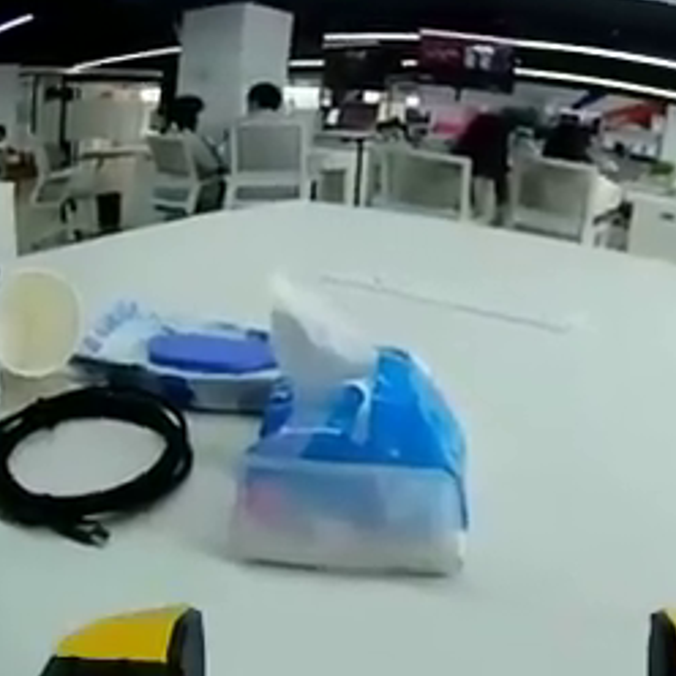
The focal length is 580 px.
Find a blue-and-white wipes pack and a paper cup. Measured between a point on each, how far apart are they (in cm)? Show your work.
Blue-and-white wipes pack: pixel (352, 467), depth ≈ 23.6 cm
Paper cup: pixel (31, 323), depth ≈ 33.8 cm
Offset across the image ≈ 25.0 cm
Depth offset = 33.8 - 23.6 = 10.2 cm
Straight-line distance = sqrt(offset across the image^2 + depth offset^2) = sqrt(25.0^2 + 10.2^2) = 27.0 cm
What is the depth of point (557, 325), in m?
0.601
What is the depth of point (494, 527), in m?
0.279
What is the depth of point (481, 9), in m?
4.905
